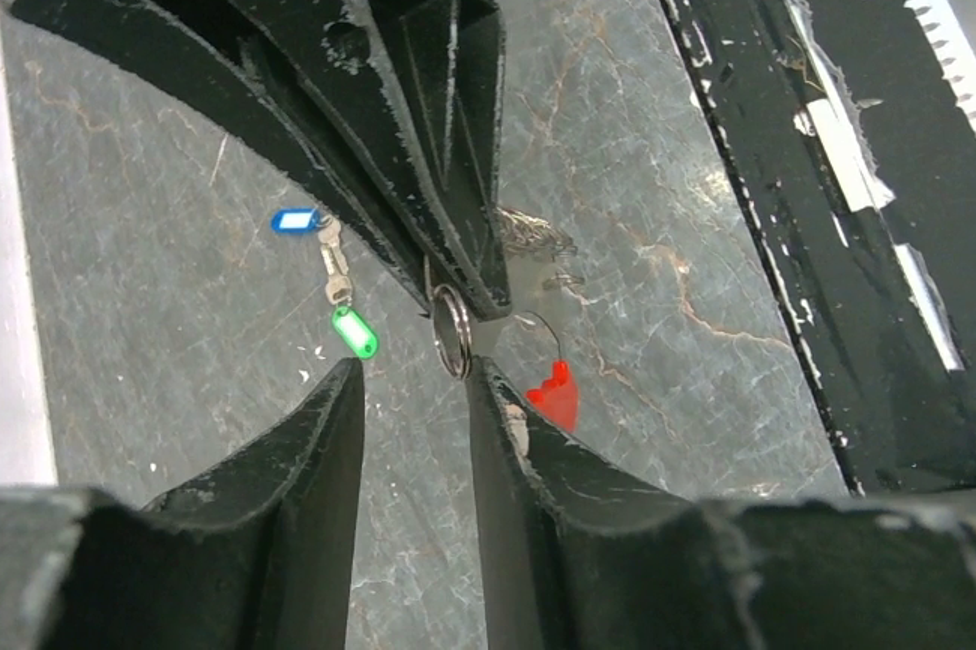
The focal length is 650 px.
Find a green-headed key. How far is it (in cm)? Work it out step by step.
Location: (353, 332)
Edges: (333, 310), (376, 352)
Size in pixels = √((376 - 333)² + (352 - 310)²) = 60 px
Actual size ≈ 5.0 cm
Depth = focal length × actual size / size in pixels = 650 × 5.0 / 60 = 54.2 cm
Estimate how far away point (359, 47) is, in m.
0.12
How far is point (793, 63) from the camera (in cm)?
38.7
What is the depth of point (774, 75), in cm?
39.3
